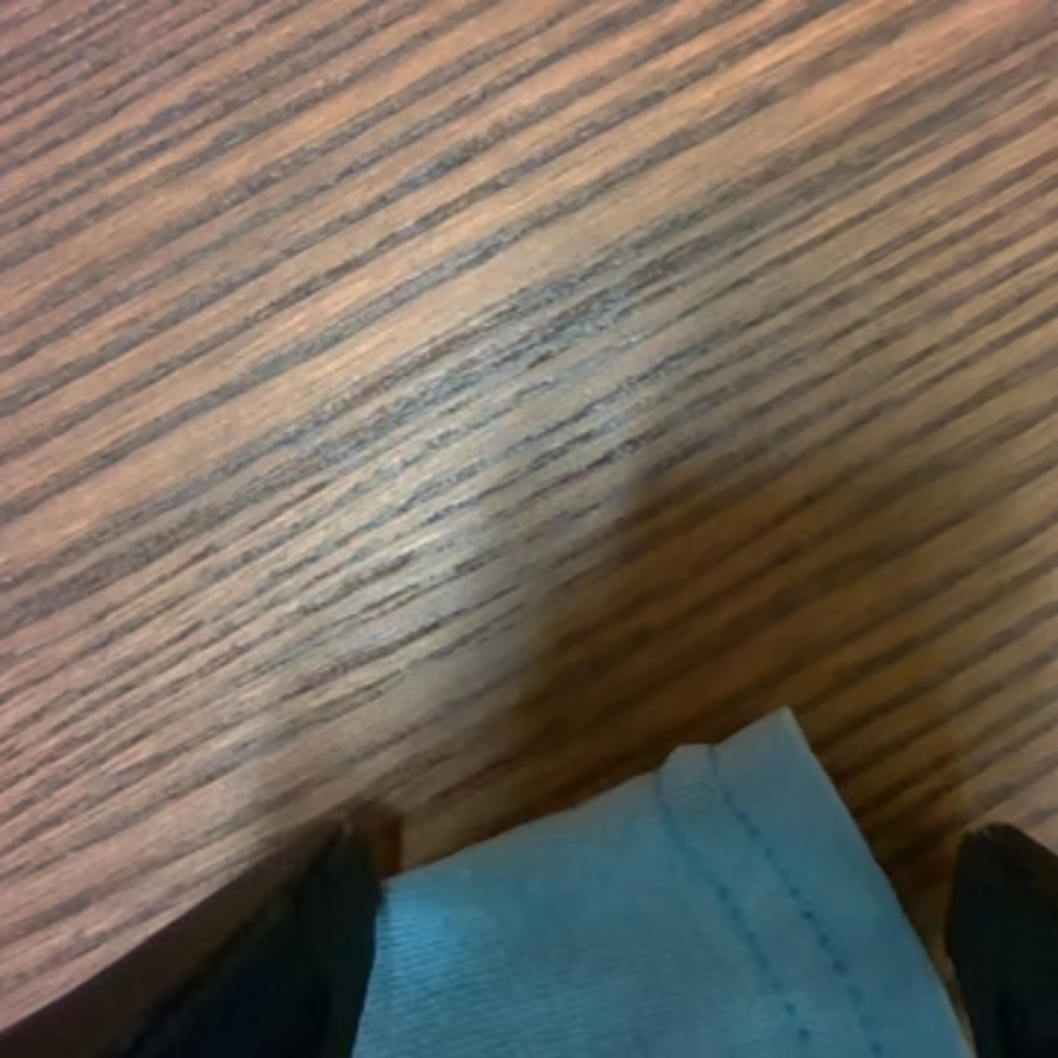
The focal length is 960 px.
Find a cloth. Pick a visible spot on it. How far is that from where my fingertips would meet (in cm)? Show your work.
Where the fingertips would meet: pixel (659, 875), depth ≈ 9.5 cm
Cloth: pixel (674, 924), depth ≈ 9.8 cm
Ahead = object depth - fingertip depth = 9.8 - 9.5 = 0.3 cm
Right of the fingertips ≈ 0.1 cm
Down from the fingertips ≈ 0.6 cm
Distance = √(ahead² + right² + down²) = √(0.3² + 0.1² + 0.6²) = 0.7 cm
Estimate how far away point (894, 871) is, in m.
0.10
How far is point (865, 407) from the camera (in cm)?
10.2
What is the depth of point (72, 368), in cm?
10.4
